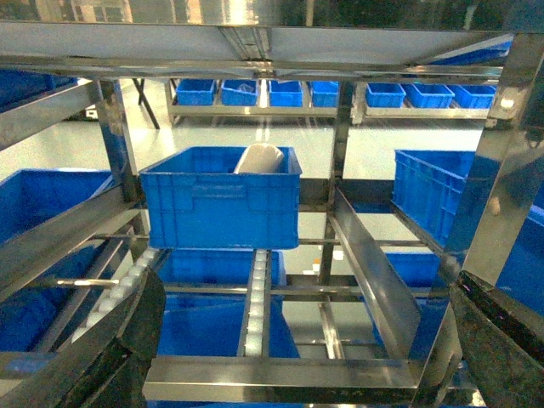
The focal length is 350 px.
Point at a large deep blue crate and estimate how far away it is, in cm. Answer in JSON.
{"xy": [202, 206], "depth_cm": 68.0}
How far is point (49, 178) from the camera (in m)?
1.134
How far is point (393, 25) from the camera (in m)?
0.217
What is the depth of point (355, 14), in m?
0.212
